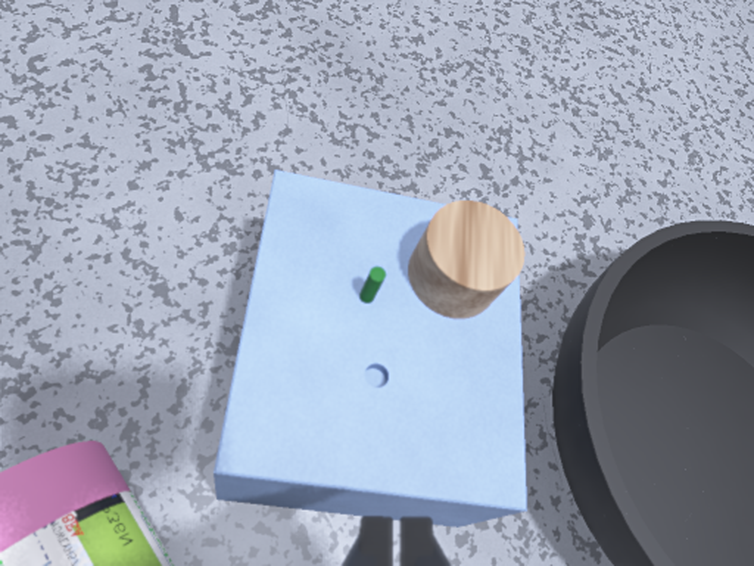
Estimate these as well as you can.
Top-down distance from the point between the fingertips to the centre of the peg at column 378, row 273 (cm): 6.2
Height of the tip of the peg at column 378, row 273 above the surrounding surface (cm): 1.4
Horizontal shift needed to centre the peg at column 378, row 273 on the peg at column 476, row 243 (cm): 2.7
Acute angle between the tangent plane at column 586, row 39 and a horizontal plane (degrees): 0
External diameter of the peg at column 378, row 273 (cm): 0.4
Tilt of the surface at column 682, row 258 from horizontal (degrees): 78
